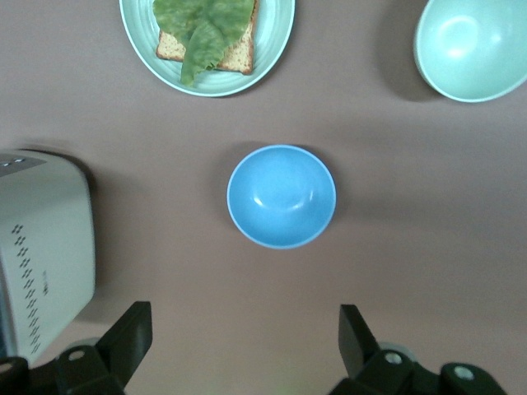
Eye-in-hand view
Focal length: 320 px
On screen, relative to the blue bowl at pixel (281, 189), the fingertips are lower.
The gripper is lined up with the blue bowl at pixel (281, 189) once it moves 1.2 in to the right and 2.1 in up.
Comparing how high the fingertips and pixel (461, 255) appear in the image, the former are lower.
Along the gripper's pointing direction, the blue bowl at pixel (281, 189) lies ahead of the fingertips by 11.0 in.
